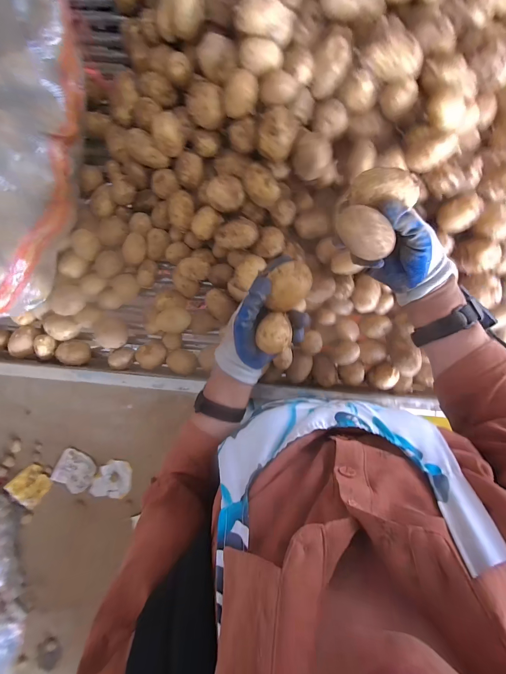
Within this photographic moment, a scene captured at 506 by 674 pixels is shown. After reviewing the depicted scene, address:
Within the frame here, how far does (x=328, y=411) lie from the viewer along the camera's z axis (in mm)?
295

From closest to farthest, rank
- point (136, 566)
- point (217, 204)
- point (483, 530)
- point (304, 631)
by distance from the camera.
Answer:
point (304, 631), point (483, 530), point (136, 566), point (217, 204)

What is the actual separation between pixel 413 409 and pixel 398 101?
0.506 meters

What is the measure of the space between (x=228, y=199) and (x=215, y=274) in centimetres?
14.1

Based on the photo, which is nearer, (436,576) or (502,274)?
(436,576)

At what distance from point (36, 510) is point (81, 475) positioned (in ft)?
1.550

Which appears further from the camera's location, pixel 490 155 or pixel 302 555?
pixel 490 155

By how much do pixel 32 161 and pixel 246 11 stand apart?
0.370 m

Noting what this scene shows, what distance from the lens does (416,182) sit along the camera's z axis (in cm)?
30.8

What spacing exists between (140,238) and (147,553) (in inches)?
19.66

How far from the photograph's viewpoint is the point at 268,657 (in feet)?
0.429

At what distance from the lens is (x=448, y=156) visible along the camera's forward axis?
0.413 meters

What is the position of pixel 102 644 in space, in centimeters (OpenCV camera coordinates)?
(-10.7, 22.0, 19.8)

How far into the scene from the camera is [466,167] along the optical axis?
0.411 m

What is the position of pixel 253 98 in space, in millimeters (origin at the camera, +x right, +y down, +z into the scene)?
(1, -356, 412)

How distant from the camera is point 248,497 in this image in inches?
9.46

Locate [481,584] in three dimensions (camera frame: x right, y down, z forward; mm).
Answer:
(110, 119, 133)

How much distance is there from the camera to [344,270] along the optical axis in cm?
48.7

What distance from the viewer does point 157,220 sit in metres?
0.555

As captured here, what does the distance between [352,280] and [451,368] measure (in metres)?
0.214

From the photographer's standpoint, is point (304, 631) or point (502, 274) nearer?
point (304, 631)

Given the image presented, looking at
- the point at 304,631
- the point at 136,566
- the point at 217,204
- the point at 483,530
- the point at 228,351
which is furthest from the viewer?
the point at 217,204

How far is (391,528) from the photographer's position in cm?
16.0
